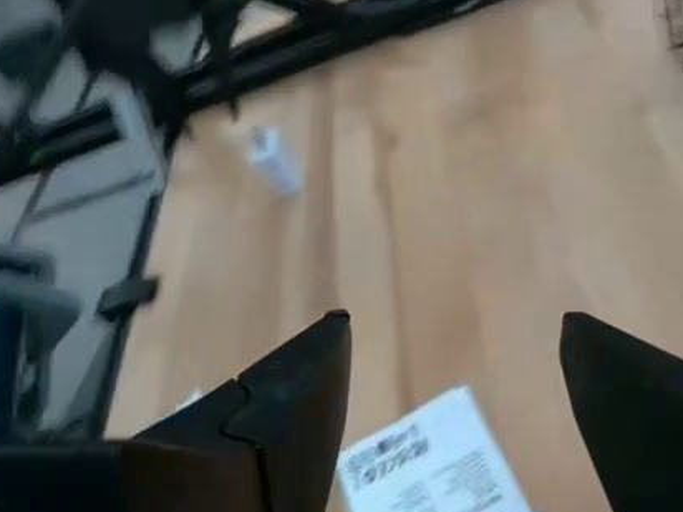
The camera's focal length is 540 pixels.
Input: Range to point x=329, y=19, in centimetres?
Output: The camera is 52.1 centimetres from point x=329, y=19.
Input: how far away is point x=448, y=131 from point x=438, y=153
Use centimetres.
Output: It comes to 2.4 centimetres.
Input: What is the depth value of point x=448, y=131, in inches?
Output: Estimated at 16.6 inches.
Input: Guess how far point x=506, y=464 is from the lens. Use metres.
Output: 0.257 metres, roughly.
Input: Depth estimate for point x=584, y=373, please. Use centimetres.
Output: Estimated at 9.1 centimetres.
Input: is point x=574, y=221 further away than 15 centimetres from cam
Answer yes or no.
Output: yes
